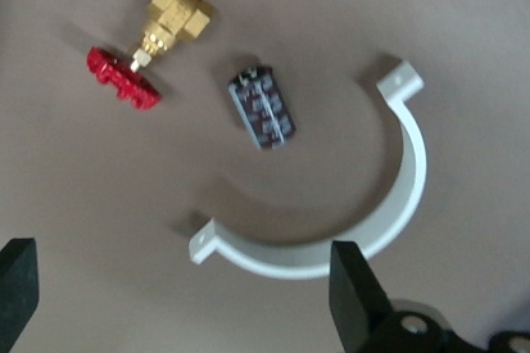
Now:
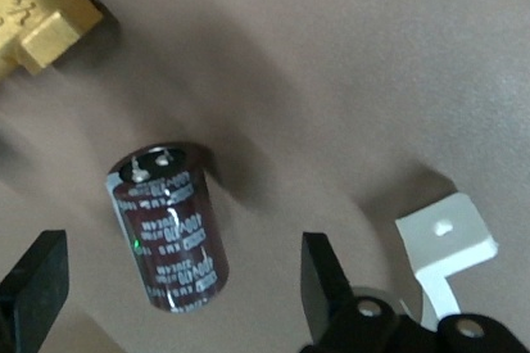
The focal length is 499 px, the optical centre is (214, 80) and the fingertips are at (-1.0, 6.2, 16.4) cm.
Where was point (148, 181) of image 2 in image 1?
[250, 82]
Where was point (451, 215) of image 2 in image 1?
[400, 73]
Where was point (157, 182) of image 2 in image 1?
[255, 82]
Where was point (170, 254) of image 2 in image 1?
[267, 117]
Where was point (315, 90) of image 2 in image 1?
[320, 25]
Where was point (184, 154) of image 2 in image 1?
[263, 69]
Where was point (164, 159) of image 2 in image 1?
[254, 72]
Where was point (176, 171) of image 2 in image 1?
[262, 75]
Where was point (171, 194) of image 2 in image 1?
[263, 86]
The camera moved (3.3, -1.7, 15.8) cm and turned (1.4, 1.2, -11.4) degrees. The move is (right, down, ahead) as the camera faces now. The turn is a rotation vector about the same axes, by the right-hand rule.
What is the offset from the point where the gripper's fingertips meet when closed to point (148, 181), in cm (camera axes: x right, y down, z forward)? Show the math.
In image 1: (250, 82)
Lens distortion: small
Without the rotation = (250, 82) rotated by (-1.4, -1.2, 11.4) degrees = (237, 100)
Parallax in x = 237 - 148 = 89 px
Pixels from centre = 237 - 214 = 23 px
Depth = (focal length * move right - pixels from centre * move ahead) / parallax = (499 * 3.3 - 23 * 15.8) / 89 = (1646.7 - 363.4) / 89 = 1283.3 / 89 = 14.4 cm
Right of the camera = (x - centre x) * depth / focal length = (148 - 214) * 14.4 / 499 = -1.9 cm
Down from the camera = (y - centre y) * depth / focal length = (181 - 80) * 14.4 / 499 = 2.9 cm
From the fingertips = (right, down, depth) - fingertips = (-1.9, 2.9, 14.4) - (-1.0, 6.2, 16.4) = (-0.9, -3.3, -2.0) cm
Between the fingers? no
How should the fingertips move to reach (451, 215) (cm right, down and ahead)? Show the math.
In image 1: (400, 73)
Lens distortion: small
Without the rotation = (400, 73) rotated by (-1.4, -1.2, 11.4) degrees = (385, 121)
Parallax in y = 121 - 215 = -94 px
Pixels from centre = 121 - 80 = 41 px
Depth = (focal length * move down - pixels from centre * move ahead) / parallax = (499 * (-1.7) - 41 * 15.8) / (-94) = (-848.3 - 647.8) / (-94) = -1496.1 / (-94) = 15.9 cm
Right of the camera = (x - centre x) * depth / focal length = (451 - 214) * 15.9 / 499 = 7.6 cm
Down from the camera = (y - centre y) * depth / focal length = (215 - 80) * 15.9 / 499 = 4.3 cm
From the fingertips = (right, down, depth) - fingertips = (7.6, 4.3, 15.9) - (-1.0, 6.2, 16.4) = (8.6, -1.9, -0.5) cm
Between the fingers? no
